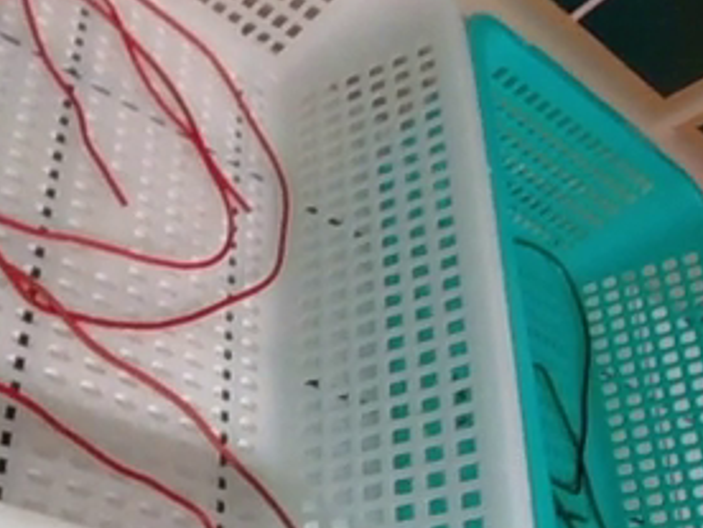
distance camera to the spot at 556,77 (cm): 58.1
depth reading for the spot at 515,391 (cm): 41.1
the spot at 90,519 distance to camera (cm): 36.1
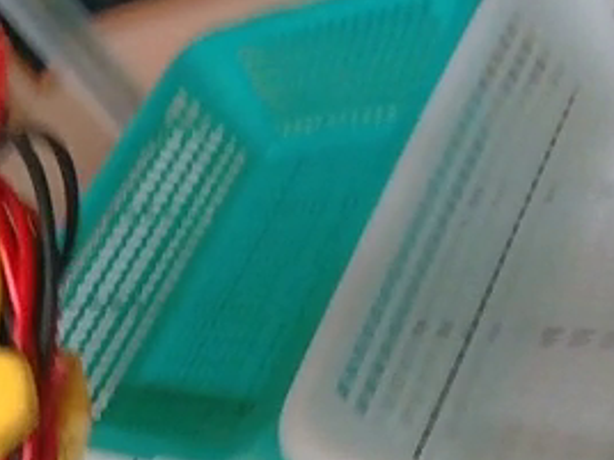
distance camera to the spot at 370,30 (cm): 64.1
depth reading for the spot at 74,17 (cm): 85.7
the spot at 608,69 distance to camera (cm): 57.2
